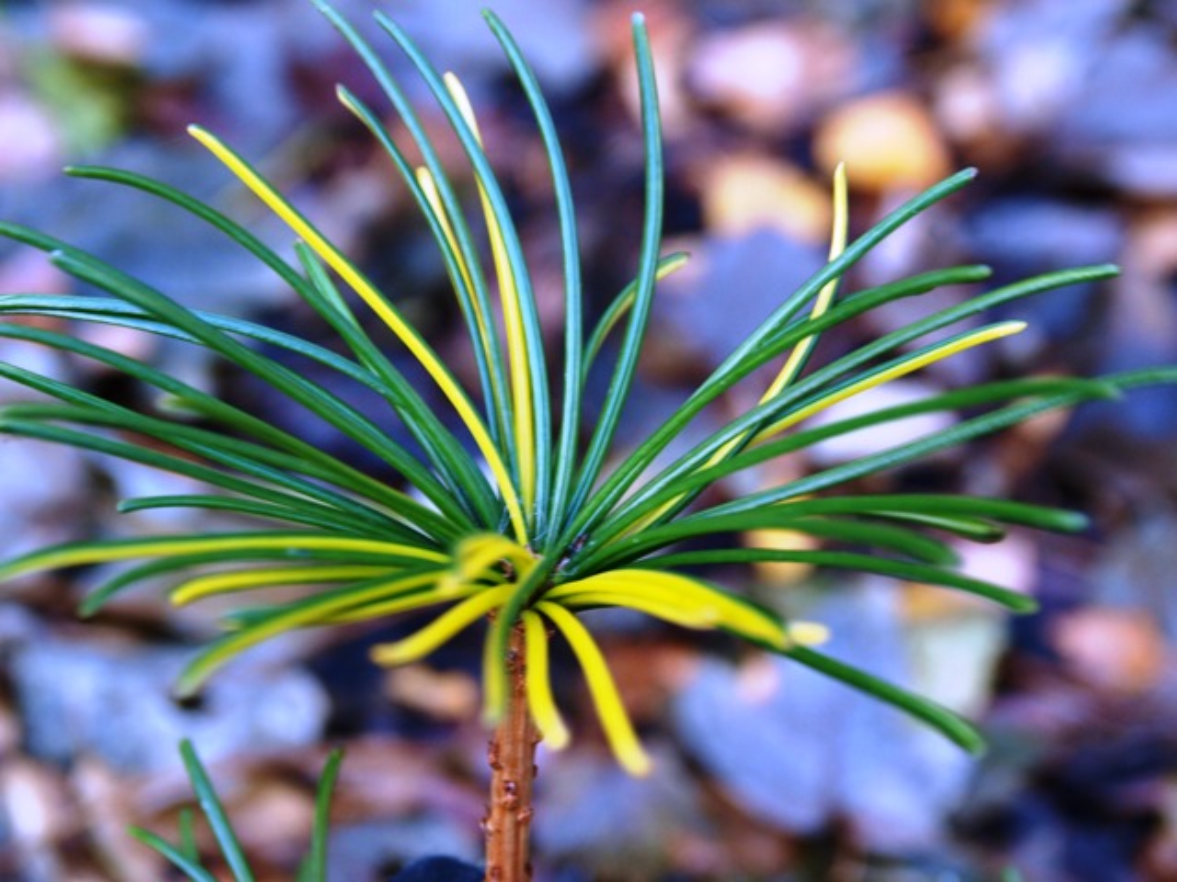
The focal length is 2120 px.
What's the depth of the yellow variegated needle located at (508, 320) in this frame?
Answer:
~0.387 m
